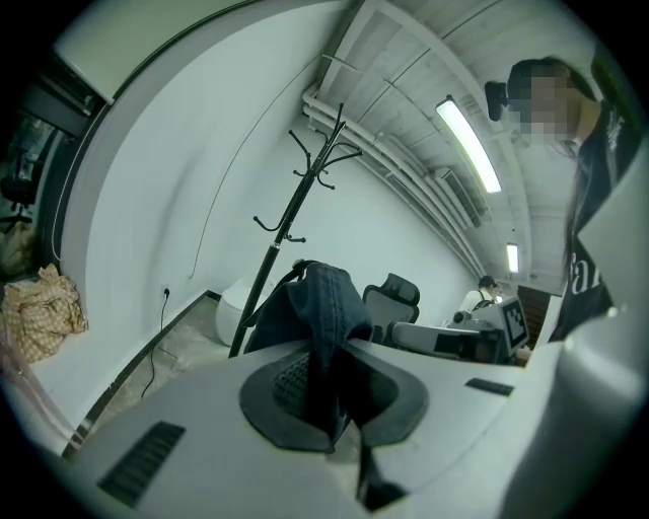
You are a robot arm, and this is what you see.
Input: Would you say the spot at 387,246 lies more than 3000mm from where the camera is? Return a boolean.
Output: false
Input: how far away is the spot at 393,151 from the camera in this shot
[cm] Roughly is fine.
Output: Somewhere near 157cm.
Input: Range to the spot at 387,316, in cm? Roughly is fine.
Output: Roughly 104cm.
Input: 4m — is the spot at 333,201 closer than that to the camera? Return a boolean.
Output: true
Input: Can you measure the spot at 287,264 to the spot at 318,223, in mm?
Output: 654mm
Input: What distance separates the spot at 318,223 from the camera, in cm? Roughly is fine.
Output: 193cm from the camera.
